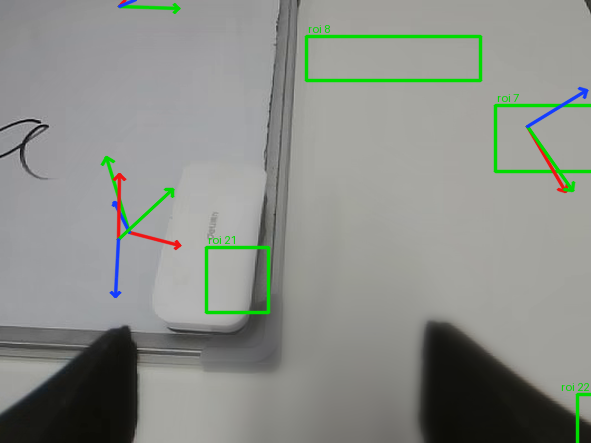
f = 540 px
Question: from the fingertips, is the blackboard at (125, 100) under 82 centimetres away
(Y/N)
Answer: Y

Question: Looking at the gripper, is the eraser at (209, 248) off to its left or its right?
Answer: Left

